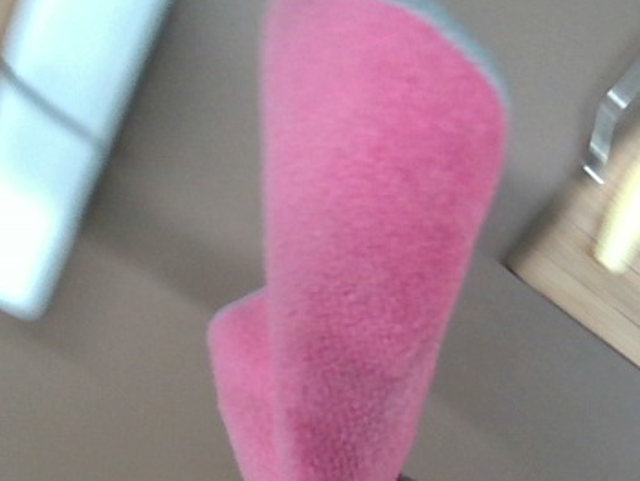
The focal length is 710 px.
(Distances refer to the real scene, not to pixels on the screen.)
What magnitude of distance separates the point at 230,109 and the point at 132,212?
78 millimetres

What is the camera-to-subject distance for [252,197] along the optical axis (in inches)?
15.62

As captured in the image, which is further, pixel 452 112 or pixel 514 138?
pixel 514 138

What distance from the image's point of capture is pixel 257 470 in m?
0.15

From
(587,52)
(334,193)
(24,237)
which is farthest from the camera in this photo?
(24,237)

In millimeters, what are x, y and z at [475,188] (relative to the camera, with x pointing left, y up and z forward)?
(-36, 12, 163)

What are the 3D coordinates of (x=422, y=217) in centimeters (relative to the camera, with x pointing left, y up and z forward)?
(-2.2, 0.5, 15.2)

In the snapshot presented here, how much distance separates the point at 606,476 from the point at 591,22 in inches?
10.52

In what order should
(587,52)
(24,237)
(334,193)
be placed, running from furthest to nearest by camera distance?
(24,237)
(587,52)
(334,193)

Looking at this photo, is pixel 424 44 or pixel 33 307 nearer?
pixel 424 44

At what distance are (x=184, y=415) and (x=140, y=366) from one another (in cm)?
4.0

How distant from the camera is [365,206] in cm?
14.7

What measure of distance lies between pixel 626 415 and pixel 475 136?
320mm

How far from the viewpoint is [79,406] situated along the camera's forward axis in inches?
16.83

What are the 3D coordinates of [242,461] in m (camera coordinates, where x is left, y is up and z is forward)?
(0.018, -0.050, 0.159)

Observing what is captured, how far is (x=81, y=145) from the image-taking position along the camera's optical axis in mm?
388

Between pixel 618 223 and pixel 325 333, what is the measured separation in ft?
0.91

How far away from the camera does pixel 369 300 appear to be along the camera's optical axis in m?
0.15

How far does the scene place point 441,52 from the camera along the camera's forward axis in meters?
0.16

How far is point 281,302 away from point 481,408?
0.993 ft

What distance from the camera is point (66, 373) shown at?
0.42m

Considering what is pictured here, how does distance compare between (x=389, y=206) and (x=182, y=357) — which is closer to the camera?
(x=389, y=206)

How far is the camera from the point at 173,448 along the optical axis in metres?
0.43
